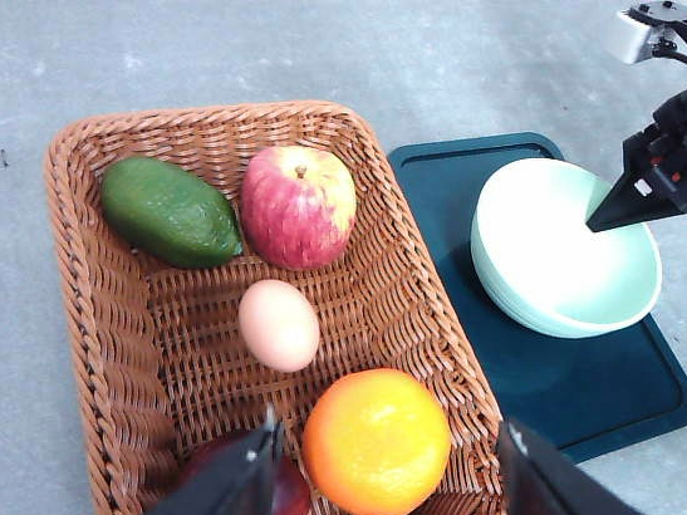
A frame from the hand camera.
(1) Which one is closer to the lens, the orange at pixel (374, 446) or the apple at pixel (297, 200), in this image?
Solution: the orange
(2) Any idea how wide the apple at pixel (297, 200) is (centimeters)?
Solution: approx. 6.7 centimeters
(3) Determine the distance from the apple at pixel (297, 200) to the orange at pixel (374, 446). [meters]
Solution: approx. 0.144 meters
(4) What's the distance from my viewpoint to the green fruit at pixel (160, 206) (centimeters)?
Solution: approx. 32.3 centimeters
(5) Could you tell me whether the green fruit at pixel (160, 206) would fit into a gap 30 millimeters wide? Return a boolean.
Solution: false
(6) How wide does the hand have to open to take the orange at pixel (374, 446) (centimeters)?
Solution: approx. 7.5 centimeters
